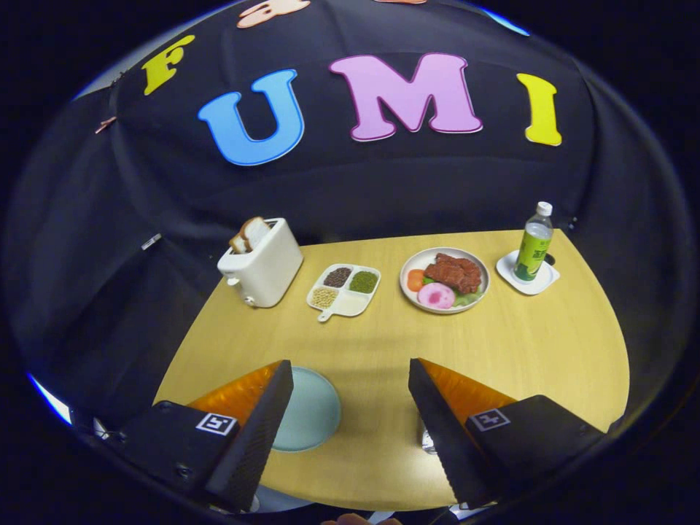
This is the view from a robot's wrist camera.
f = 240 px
(1) How much is the distance from the pale blue plate at pixel (310, 411) to point (402, 199) (centimetres)? Format: JSON
Solution: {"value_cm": 66.5}
(2) The wooden table at pixel (535, 343) — depth (centimetres)? Format: JSON
Solution: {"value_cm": 32.9}
(3) Depth check: which is nearer the camera, the pale blue plate at pixel (310, 411) or point (414, 432)? Format: JSON
Solution: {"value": "point (414, 432)"}
